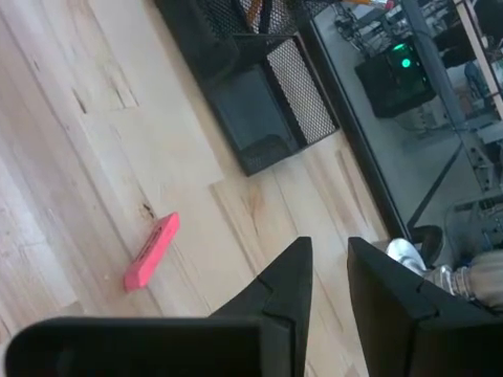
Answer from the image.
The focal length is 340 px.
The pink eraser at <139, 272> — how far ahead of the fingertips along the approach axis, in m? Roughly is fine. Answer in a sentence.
To be level with the pink eraser at <139, 272>, the gripper must still advance 0.06 metres.
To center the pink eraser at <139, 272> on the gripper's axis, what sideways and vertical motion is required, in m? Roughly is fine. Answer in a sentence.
The in-plane displacement from the gripper axis to the pink eraser at <139, 272> amounts to 0.10 metres to the left and 0.05 metres down.
